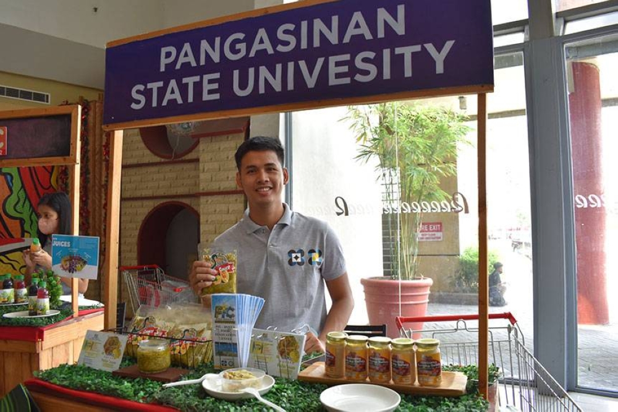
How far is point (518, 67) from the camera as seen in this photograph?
4.45 meters

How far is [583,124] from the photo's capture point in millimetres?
4188

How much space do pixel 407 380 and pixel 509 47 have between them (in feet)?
12.9

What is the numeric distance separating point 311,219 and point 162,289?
880mm

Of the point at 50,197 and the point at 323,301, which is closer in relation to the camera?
the point at 323,301

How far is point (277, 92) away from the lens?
69.9 inches

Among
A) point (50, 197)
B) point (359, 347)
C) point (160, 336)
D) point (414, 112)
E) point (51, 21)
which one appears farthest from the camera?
point (51, 21)

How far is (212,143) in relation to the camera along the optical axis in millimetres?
6156

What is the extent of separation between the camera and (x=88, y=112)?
716 centimetres

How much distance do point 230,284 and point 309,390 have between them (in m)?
0.54

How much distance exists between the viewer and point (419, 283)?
4609 mm

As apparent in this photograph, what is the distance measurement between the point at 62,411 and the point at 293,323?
104 centimetres

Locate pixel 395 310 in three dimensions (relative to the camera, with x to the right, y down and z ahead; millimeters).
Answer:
(877, 1052, 4637)

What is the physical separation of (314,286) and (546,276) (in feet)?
9.06

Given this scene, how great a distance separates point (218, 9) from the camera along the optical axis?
6.60 m

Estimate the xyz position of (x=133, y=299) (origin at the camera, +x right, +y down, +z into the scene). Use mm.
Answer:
(-2297, 1227, 6016)

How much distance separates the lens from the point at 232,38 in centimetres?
187

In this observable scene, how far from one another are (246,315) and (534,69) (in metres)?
3.84

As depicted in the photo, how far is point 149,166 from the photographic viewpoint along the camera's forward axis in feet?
23.3

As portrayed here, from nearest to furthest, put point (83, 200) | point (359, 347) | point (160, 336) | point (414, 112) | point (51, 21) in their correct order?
1. point (359, 347)
2. point (160, 336)
3. point (414, 112)
4. point (51, 21)
5. point (83, 200)

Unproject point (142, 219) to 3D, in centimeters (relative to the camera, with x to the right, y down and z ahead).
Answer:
(-260, 22, 716)

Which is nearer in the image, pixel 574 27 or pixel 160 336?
pixel 160 336

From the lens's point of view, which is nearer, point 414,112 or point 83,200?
point 414,112
